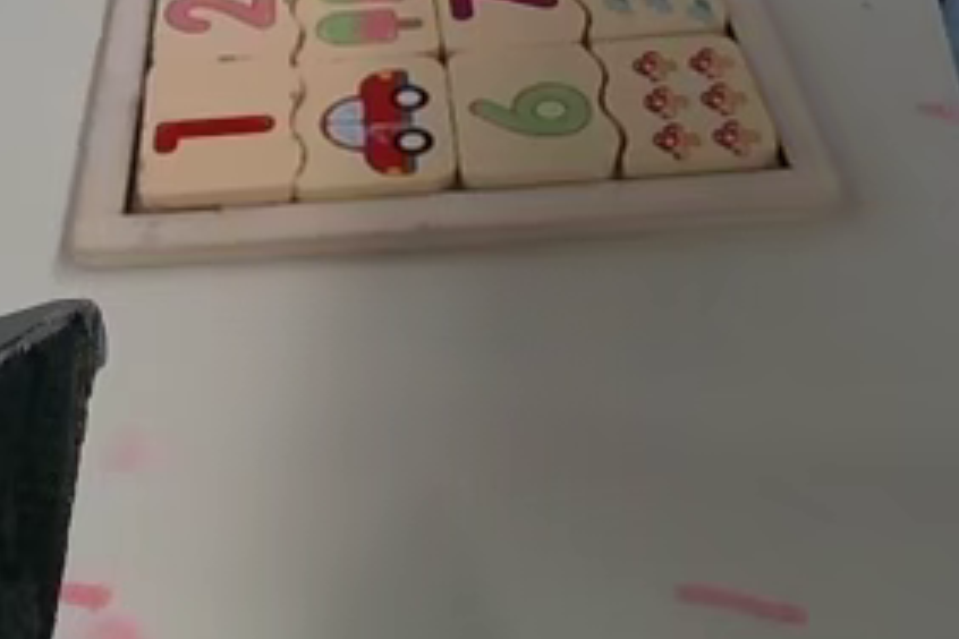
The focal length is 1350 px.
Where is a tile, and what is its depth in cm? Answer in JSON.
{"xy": [532, 113], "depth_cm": 24.1}
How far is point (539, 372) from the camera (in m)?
0.203
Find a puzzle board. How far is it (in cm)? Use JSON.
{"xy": [440, 5], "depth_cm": 26.6}
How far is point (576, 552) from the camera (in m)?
0.179
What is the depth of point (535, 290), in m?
0.215
